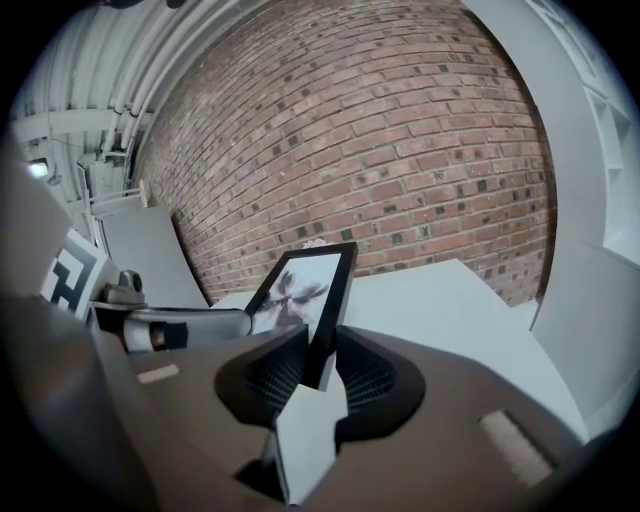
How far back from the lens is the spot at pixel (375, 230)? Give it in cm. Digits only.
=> 52.0
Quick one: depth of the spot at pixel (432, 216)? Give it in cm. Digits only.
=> 44.4
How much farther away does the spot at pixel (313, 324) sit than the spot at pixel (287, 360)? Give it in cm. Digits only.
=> 4.0
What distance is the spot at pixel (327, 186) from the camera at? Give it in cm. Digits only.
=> 51.8
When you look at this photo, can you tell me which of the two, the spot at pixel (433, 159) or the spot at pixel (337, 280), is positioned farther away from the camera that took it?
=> spot at pixel (433, 159)
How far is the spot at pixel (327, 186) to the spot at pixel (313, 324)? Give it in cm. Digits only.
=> 49.6
